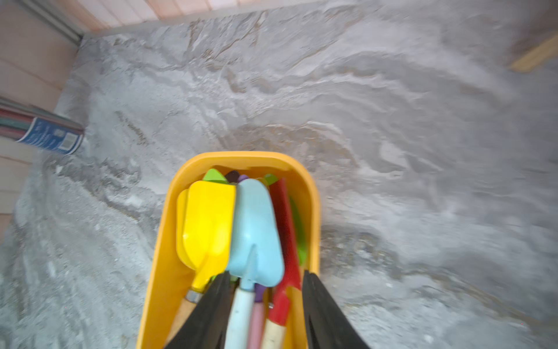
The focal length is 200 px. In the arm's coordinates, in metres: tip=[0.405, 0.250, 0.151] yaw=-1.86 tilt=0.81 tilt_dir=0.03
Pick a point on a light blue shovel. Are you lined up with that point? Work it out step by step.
Light blue shovel: at (256, 229)
Where the gripper would land if lowered straight down: (298, 262)
Offset right in the image ~ -0.039 m
Offset up in the image ~ 0.025 m
Image right, in the arm's axes = (cos(yaw), sin(yaw)) = (cos(-1.86), sin(-1.86)) = (-0.285, -0.958)
Image up, in the arm's axes = (-sin(yaw), cos(yaw)) = (0.958, -0.285)
Move = offset right * image right + offset up * image up = -0.039 * (-0.285, -0.958) + 0.025 * (0.958, -0.285) = (0.035, 0.030) m
New position = tip + move = (0.405, 0.250) + (0.035, 0.030) = (0.440, 0.280) m
Distance to move = sqrt(0.035**2 + 0.030**2) = 0.046 m
Lined up (within 0.02 m)? 0.046 >= 0.02, so no
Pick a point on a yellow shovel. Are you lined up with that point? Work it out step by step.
Yellow shovel: at (208, 223)
Where the gripper would land if lowered straight down: (298, 262)
Offset right in the image ~ -0.092 m
Offset up in the image ~ 0.031 m
Image right, in the arm's axes = (cos(yaw), sin(yaw)) = (cos(-1.86), sin(-1.86)) = (-0.285, -0.958)
Image up, in the arm's axes = (-sin(yaw), cos(yaw)) = (0.958, -0.285)
Move = offset right * image right + offset up * image up = -0.092 * (-0.285, -0.958) + 0.031 * (0.958, -0.285) = (0.056, 0.079) m
New position = tip + move = (0.405, 0.250) + (0.056, 0.079) = (0.461, 0.329) m
Distance to move = sqrt(0.056**2 + 0.079**2) = 0.097 m
Lined up (within 0.02 m)? 0.097 >= 0.02, so no
